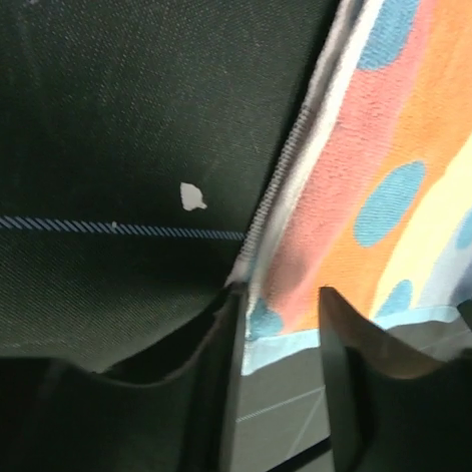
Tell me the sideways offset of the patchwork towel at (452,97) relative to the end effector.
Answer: 7.4 centimeters to the right
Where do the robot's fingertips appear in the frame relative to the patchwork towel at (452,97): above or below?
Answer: below
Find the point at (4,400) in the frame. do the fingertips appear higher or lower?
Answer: higher
